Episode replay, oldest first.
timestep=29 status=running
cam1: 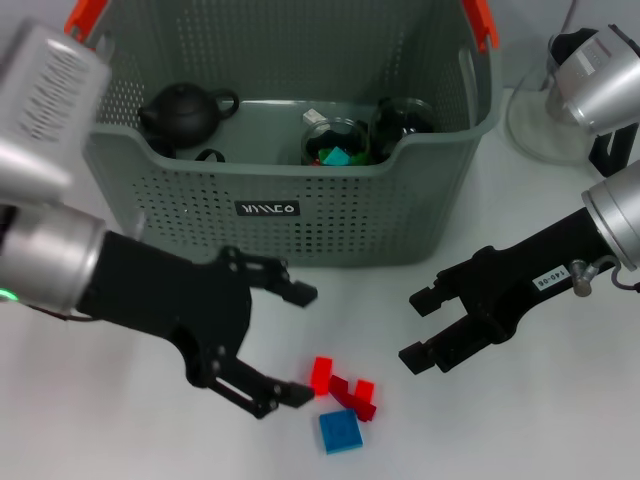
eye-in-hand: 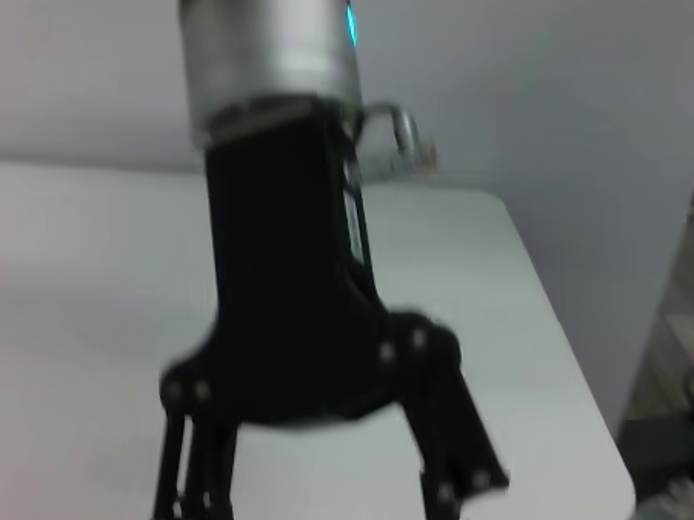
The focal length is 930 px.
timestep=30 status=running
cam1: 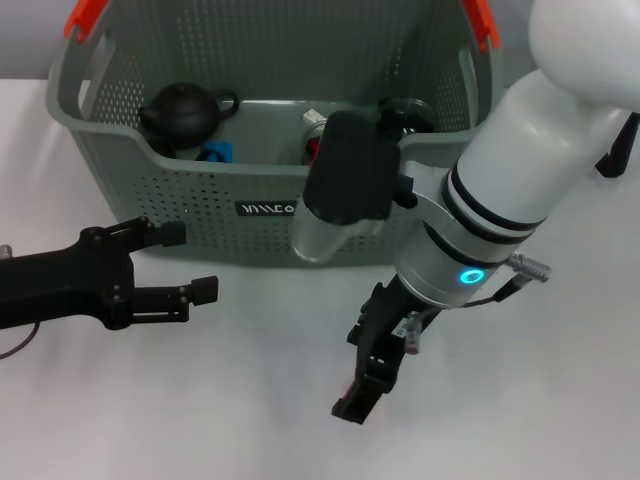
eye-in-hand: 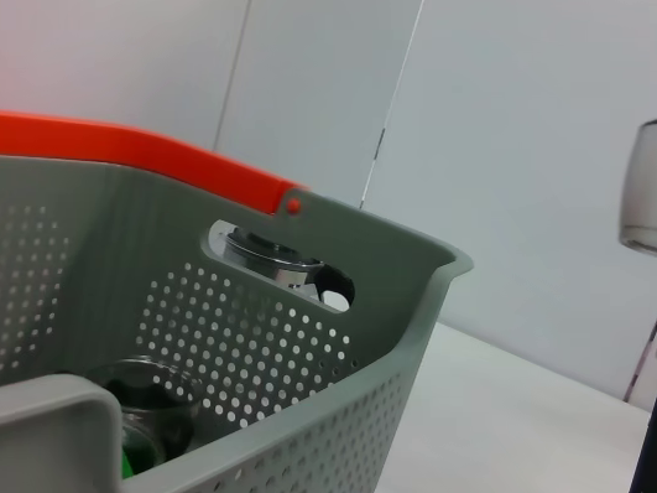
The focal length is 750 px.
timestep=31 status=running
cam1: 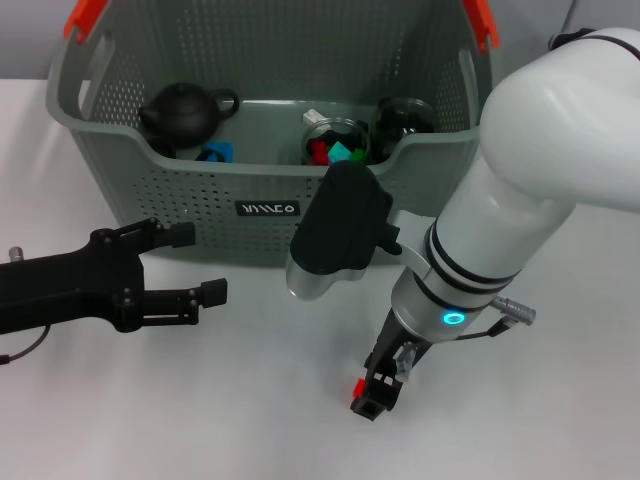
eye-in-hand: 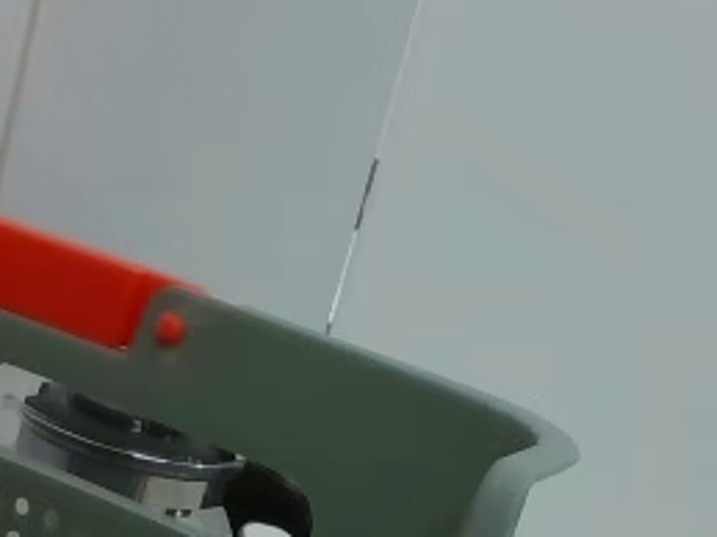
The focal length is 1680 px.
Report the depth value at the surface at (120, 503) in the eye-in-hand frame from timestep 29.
Around 0.444 metres.
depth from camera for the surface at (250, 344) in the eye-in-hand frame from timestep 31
Close to 0.435 metres.
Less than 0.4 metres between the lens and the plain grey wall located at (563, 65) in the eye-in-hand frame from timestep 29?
No.
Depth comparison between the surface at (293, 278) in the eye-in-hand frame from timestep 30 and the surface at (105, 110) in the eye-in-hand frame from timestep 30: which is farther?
The more distant is the surface at (293, 278) in the eye-in-hand frame from timestep 30.
